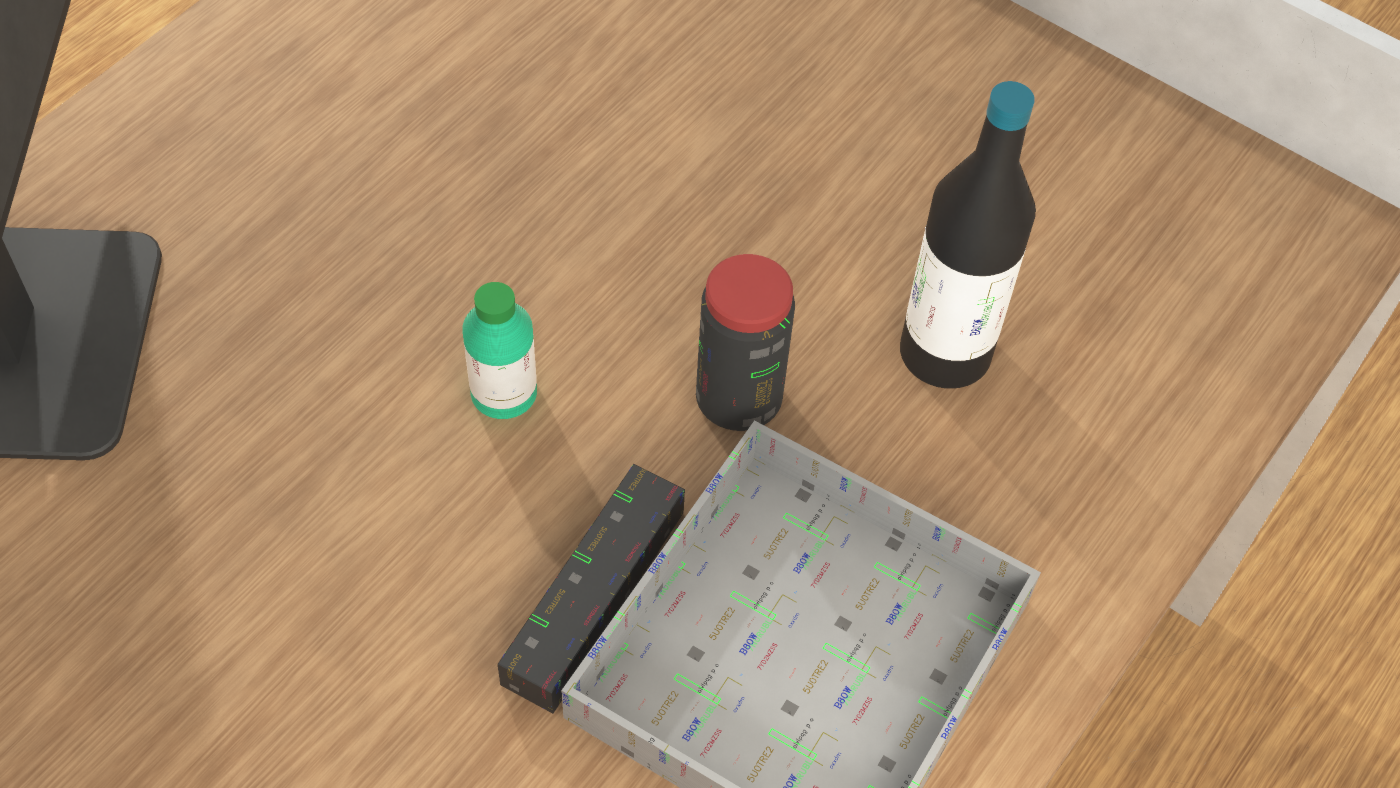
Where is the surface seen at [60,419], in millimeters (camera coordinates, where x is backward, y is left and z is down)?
(-1389, 496, 20)

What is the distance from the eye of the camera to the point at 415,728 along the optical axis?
1.270 meters

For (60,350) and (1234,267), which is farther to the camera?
(1234,267)

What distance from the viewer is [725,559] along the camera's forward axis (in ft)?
4.430

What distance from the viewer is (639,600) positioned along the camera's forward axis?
1.290 meters

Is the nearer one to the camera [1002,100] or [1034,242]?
[1002,100]

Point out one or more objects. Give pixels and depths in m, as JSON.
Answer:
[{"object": "box", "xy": [591, 587], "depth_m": 1.295}, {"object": "jar", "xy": [744, 341], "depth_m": 1.308}]

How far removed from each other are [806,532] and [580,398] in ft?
0.701

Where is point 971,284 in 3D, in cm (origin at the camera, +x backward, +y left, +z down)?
(-133.0, -20.2, -8.1)

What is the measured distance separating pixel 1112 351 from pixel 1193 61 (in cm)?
31.1

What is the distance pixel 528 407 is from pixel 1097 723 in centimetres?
101.3

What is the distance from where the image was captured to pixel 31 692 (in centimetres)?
127.5

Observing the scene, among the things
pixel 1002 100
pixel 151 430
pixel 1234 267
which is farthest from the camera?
pixel 1234 267

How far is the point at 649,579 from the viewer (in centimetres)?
128.8

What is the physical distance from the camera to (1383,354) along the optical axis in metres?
2.446

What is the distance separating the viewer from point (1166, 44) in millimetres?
1610

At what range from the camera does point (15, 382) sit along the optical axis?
1.406m

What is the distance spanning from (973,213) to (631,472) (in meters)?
0.318
